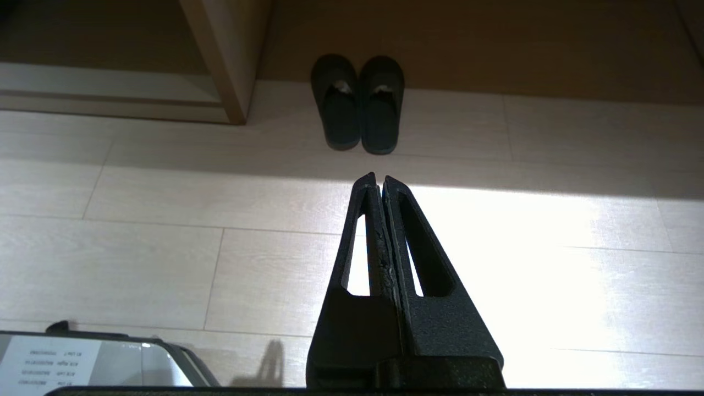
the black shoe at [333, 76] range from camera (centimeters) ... 82.2
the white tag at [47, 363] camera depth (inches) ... 15.2
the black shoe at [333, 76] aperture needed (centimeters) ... 9.2
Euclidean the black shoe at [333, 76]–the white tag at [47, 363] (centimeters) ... 69.7
